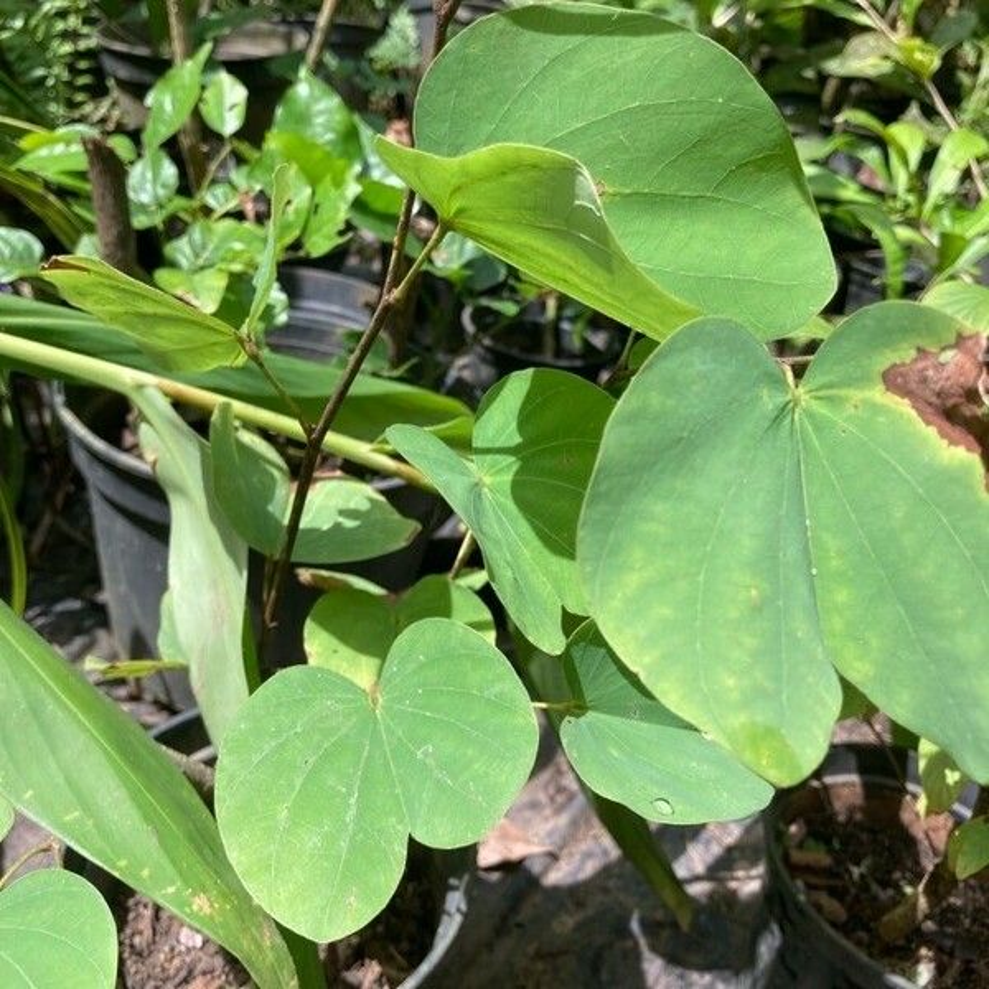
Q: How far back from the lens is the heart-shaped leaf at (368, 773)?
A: Estimated at 0.589 m.
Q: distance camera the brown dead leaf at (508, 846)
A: I'd say 1.008 m.
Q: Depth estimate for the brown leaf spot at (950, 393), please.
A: The camera is 0.538 m from the brown leaf spot at (950, 393).
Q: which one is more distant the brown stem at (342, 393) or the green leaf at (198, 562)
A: It's the green leaf.
